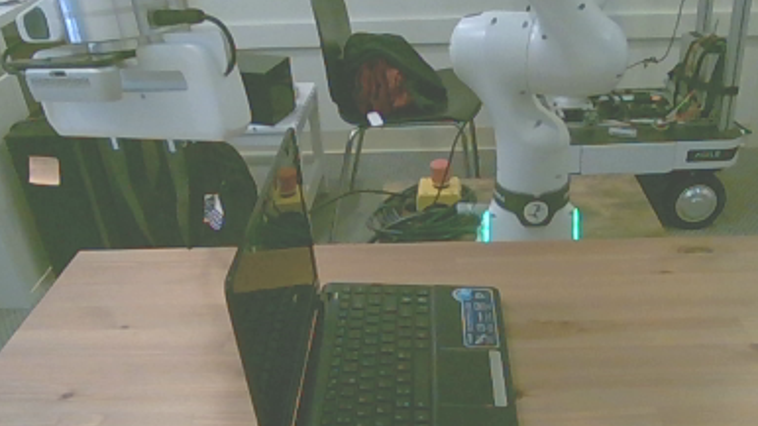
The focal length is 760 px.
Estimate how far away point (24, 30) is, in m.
0.604
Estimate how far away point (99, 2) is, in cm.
55.0
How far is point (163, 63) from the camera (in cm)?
57.4
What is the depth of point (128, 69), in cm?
59.5
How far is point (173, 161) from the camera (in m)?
0.622
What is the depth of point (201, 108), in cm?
57.6
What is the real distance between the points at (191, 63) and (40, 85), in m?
0.167
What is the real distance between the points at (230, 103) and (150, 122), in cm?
7.8
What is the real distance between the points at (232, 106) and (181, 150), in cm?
6.7
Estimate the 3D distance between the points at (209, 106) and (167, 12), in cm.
7.6
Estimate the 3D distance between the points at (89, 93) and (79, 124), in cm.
3.4
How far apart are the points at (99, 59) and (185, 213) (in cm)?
13.4
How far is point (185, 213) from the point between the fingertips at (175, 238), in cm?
4.4
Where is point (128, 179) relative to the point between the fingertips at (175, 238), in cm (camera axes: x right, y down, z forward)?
-3.3, -4.9, -2.2
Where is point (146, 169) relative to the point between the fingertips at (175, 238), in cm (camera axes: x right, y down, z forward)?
-2.2, -5.9, -1.0
